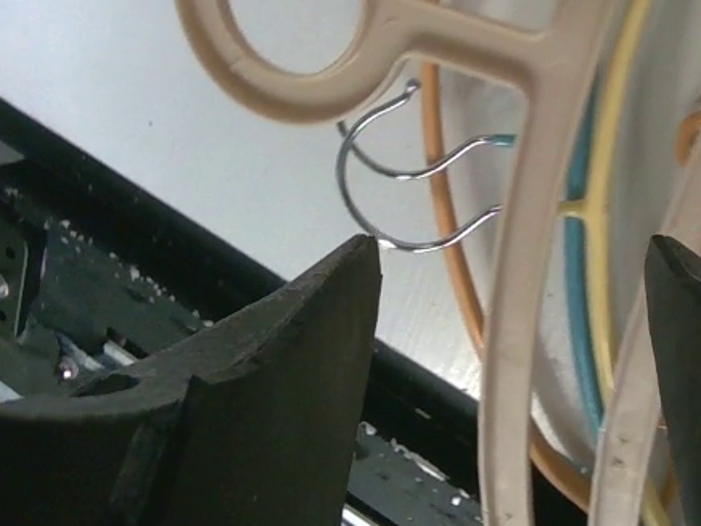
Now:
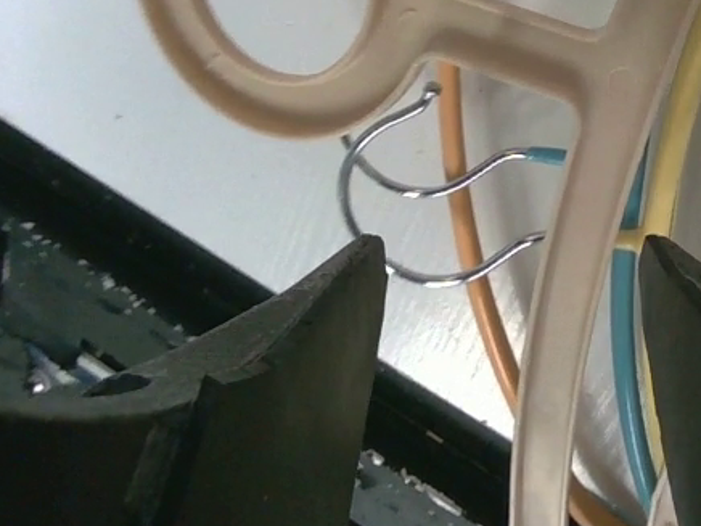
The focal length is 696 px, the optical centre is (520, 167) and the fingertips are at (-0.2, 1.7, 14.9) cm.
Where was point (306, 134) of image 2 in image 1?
[309, 120]
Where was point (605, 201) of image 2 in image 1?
[550, 173]
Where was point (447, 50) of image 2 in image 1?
[423, 49]
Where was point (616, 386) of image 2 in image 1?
[570, 335]
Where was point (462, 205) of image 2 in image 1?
[440, 183]
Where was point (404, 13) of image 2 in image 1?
[389, 21]
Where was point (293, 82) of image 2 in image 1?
[300, 79]
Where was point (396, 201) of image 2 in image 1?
[385, 182]
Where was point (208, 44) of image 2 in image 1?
[233, 50]
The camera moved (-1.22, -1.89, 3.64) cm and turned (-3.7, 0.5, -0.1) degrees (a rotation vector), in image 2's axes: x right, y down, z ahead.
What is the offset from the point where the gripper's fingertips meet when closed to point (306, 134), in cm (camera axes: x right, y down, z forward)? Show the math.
Match in image 1: (309, 120)
Lens distortion: small
Without the rotation = (309, 120) rotated by (3.7, -0.5, 0.1) degrees = (301, 74)
Parallax in y = 74 − 134 = -60 px
Pixels from centre = 74 − 167 = -93 px
Depth = (focal length × move down − pixels from centre × move ahead) / parallax = (696 × (-1.89) − (-93) × 3.64) / (-60) = (-1315.44 − (-338.52)) / (-60) = -976.92 / (-60) = 16.3 cm
Right of the camera = (x − centre x) × depth / focal length = (306 − 520) × 16.3 / 696 = -5.0 cm
Down from the camera = (y − centre y) × depth / focal length = (134 − 167) × 16.3 / 696 = -0.8 cm
From the fingertips = (right, down, depth) − fingertips = (-5.0, -0.8, 16.3) − (-0.2, 1.7, 14.9) = (-4.8, -2.5, 1.4) cm
If I closed now, would that point be between the fingertips? no
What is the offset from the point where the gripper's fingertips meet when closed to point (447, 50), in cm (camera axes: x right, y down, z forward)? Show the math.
Match in image 1: (423, 49)
Lens distortion: small
Without the rotation = (423, 49) rotated by (3.7, -0.5, 0.1) degrees = (416, 2)
Parallax in y = 2 − 50 = -48 px
Pixels from centre = 2 − 167 = -165 px
Depth = (focal length × move down − pixels from centre × move ahead) / parallax = (696 × (-1.89) − (-165) × 3.64) / (-48) = (-1315.44 − (-600.6)) / (-48) = -714.84 / (-48) = 14.9 cm
Right of the camera = (x − centre x) × depth / focal length = (447 − 520) × 14.9 / 696 = -1.6 cm
Down from the camera = (y − centre y) × depth / focal length = (50 − 167) × 14.9 / 696 = -2.5 cm
From the fingertips = (right, down, depth) − fingertips = (-1.6, -2.5, 14.9) − (-0.2, 1.7, 14.9) = (-1.4, -4.2, 0.0) cm
If I closed now, would that point be between the fingertips? no
